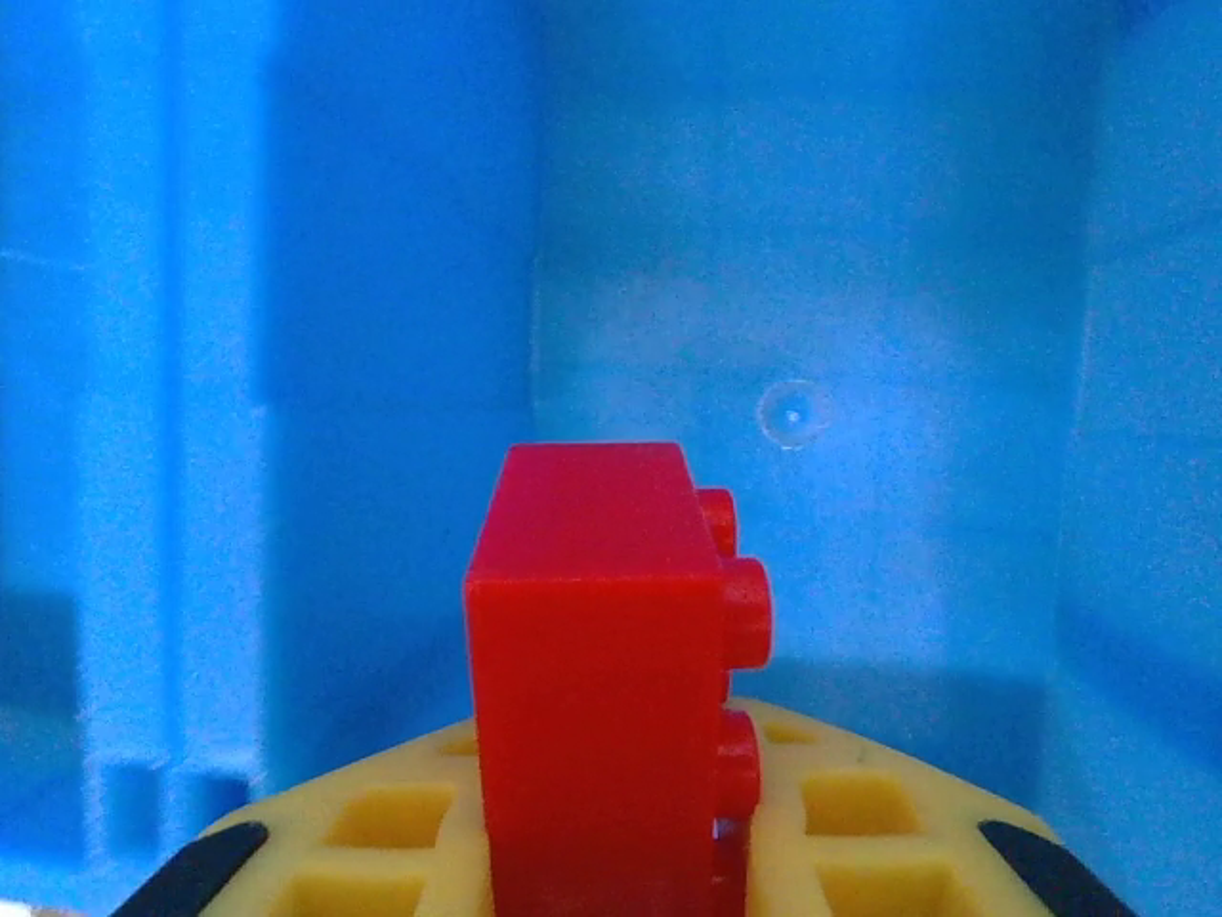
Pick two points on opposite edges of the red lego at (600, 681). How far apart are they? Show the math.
Physical size ≈ 2.0 cm
Endpoints: (474, 681), (726, 681)
Apparent size = 726 - 474 = 252 px
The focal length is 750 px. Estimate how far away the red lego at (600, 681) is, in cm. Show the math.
Depth = focal length * physical size / apparent size = 750 * 2.0 / 252 = 6.0 cm
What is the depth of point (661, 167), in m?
0.176
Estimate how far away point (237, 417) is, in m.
0.078
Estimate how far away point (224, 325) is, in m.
0.077
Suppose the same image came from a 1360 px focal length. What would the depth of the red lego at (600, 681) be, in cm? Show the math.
Depth = focal length * physical size / apparent size = 1360 * 2.0 / 252 = 10.8 cm
